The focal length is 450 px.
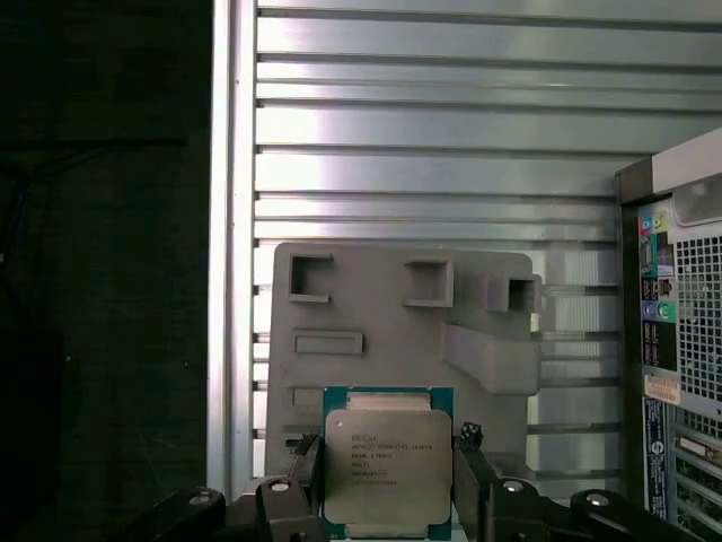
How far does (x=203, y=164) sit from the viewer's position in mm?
1199

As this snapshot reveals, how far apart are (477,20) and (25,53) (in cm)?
134.4

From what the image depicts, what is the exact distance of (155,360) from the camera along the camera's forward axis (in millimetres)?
1184

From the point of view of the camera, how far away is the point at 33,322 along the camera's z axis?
1.18 meters

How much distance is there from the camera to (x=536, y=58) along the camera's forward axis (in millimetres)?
390

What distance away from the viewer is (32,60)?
1.20 m

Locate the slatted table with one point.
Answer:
(451, 112)

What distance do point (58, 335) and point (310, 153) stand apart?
44.57 inches

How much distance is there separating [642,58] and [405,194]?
246mm

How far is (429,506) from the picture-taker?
14.9 centimetres

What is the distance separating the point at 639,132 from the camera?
0.39 m

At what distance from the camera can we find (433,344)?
1.227ft

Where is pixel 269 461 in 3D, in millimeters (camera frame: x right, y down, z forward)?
(-74, 151, 364)

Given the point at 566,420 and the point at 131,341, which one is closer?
the point at 566,420

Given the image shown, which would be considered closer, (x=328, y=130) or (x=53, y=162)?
(x=328, y=130)

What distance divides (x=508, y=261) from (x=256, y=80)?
0.869 ft

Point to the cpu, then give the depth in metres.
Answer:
(386,466), 0.149 metres

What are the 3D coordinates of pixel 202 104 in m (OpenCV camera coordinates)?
(-0.425, -0.466, 1.201)

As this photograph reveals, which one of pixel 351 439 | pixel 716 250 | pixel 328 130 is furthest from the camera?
pixel 328 130
